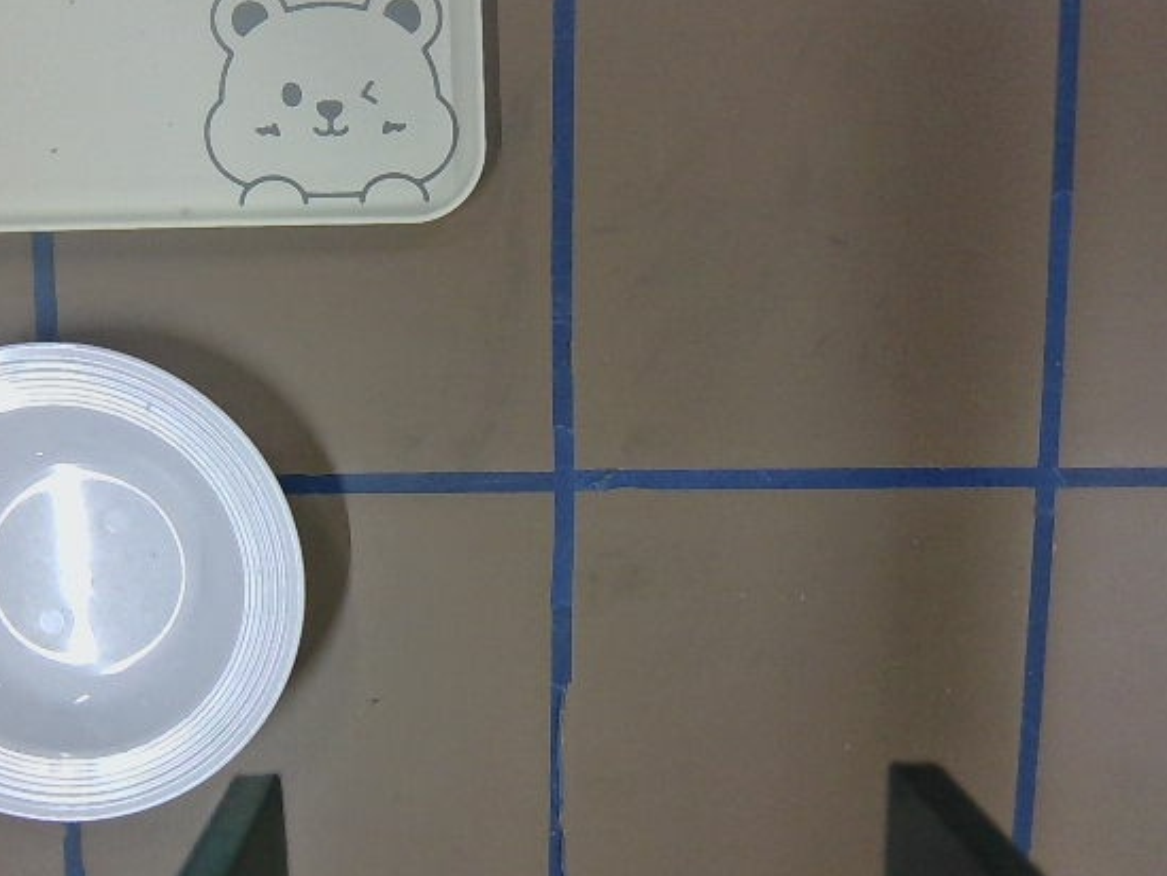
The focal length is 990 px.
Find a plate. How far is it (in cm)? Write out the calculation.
Location: (64, 562)
Edges: (62, 345), (62, 819)
Size in pixels = 819 − 345 = 474 px
Real size ≈ 22.3 cm
Depth = focal length × real size / size in pixels = 990 × 22.3 / 474 = 46.6 cm
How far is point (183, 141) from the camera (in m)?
0.453
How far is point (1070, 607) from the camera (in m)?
0.493
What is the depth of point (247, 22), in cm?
44.6
